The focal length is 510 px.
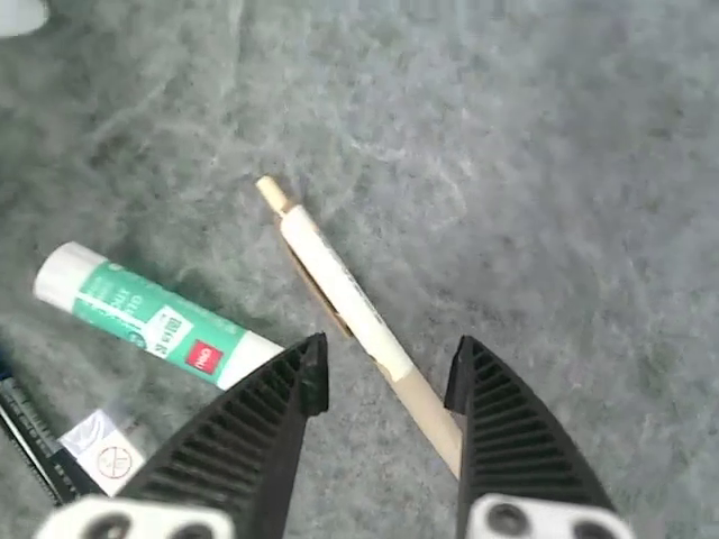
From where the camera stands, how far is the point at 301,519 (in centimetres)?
18.2

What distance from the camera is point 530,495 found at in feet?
0.27

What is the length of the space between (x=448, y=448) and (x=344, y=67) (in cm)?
13.8

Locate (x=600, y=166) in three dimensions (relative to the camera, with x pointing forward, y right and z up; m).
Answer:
(0.185, 0.089, 0.036)

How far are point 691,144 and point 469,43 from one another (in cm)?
9.0

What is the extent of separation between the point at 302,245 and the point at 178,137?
56mm

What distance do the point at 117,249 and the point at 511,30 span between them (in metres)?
0.16

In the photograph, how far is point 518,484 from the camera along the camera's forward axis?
84 millimetres

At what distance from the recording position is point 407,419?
183mm

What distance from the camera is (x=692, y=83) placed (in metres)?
0.19

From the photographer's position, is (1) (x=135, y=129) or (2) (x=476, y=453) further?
(1) (x=135, y=129)

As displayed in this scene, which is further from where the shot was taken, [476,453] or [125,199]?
[125,199]

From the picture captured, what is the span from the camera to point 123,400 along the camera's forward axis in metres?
0.17

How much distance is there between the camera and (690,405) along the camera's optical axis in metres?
0.19

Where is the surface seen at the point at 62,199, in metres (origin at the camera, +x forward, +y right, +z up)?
(0.172, -0.098, 0.023)

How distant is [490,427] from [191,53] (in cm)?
15.0

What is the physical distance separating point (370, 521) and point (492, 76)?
6.45 inches

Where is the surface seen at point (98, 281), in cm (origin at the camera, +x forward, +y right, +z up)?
(16.6, -8.3, -0.5)

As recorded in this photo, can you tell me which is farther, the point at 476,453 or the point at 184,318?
the point at 184,318

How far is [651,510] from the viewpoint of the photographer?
19.1 cm

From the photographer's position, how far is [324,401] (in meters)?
0.12
